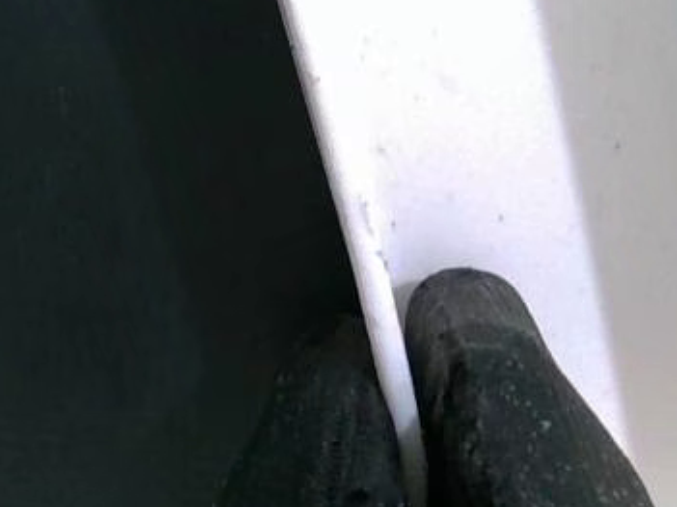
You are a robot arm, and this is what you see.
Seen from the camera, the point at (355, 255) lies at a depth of 8.3 cm.
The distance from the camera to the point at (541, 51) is 11.7 cm.
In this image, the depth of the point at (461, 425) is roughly 6.7 cm.
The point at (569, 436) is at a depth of 6.5 cm.
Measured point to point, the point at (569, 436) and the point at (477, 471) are 0.8 cm apart.
